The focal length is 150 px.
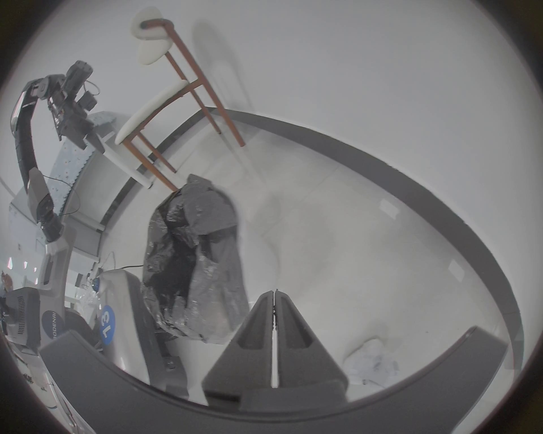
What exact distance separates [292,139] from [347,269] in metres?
0.533

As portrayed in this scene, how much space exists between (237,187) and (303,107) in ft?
1.211

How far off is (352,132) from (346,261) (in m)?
0.327

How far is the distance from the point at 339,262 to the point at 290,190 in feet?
0.845

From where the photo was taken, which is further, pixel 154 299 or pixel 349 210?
pixel 349 210

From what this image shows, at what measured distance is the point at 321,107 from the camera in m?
0.336

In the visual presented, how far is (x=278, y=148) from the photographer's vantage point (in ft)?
1.938

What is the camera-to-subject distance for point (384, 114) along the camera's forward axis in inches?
8.39

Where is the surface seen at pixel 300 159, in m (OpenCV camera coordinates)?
(0.109, -0.212, 0.516)

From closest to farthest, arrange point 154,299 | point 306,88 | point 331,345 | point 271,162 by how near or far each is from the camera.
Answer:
point 154,299 < point 331,345 < point 306,88 < point 271,162

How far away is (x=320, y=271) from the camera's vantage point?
32.6 centimetres

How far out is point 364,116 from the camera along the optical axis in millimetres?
256

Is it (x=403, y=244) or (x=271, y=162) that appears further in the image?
(x=271, y=162)

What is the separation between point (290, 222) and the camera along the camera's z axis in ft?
1.357

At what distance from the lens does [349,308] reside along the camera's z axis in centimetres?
26.6

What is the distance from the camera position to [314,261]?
343 mm

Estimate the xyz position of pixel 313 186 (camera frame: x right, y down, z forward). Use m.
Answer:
(0.131, -0.096, 0.443)

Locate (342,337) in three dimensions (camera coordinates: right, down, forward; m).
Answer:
(0.152, 0.258, 0.242)

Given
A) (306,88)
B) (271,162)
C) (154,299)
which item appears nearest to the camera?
(154,299)

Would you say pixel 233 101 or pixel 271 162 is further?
pixel 233 101

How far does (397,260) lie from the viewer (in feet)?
0.881

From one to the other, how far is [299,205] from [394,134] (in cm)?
30.4

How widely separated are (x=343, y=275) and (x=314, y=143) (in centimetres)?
43.7
